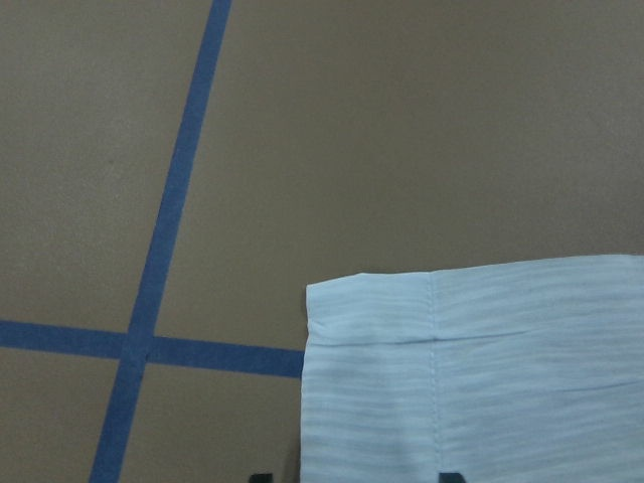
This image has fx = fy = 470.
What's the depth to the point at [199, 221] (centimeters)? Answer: 19.6
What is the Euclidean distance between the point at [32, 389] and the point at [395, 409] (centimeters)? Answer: 13.2
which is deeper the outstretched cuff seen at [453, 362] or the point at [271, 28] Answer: point at [271, 28]
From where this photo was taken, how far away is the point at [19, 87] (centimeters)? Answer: 22.4
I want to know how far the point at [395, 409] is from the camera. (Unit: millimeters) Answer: 166
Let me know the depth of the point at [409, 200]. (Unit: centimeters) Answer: 19.9
